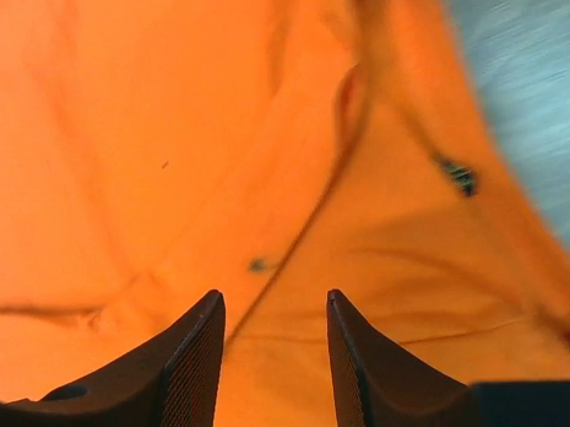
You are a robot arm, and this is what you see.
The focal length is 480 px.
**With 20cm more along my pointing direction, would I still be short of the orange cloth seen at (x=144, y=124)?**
No

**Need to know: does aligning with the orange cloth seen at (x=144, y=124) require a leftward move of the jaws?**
Yes

